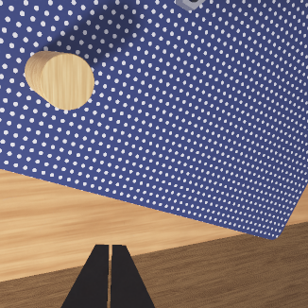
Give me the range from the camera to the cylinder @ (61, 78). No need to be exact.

Roughly 237 millimeters.

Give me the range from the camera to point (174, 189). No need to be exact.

Roughly 416 millimeters.

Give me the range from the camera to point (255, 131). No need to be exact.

Roughly 449 millimeters.

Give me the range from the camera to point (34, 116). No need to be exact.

Roughly 315 millimeters.

